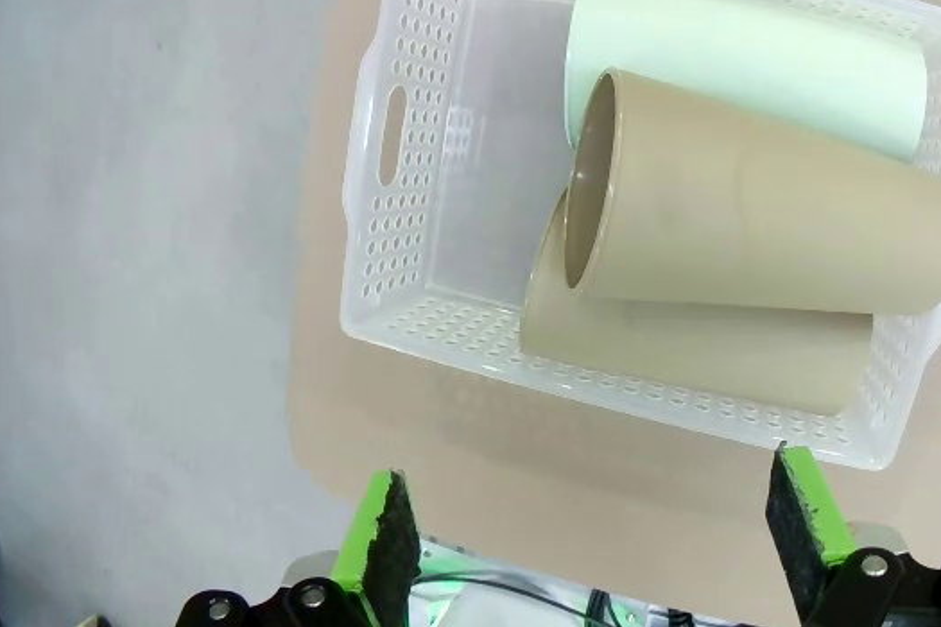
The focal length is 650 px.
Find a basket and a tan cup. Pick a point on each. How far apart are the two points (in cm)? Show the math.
Basket: at (457, 162), depth ≈ 37.9 cm
Tan cup: at (708, 201), depth ≈ 22.3 cm
Gap across the image ≈ 12.2 cm
Depth gap = 37.9 - 22.3 = 15.6 cm
Distance = √(gap across the image² + depth gap²) = √(12.2² + 15.6²) = 19.8 cm
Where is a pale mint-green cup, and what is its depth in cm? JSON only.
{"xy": [848, 81], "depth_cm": 25.6}
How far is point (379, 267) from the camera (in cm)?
35.1
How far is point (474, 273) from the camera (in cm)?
38.7
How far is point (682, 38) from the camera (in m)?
0.257
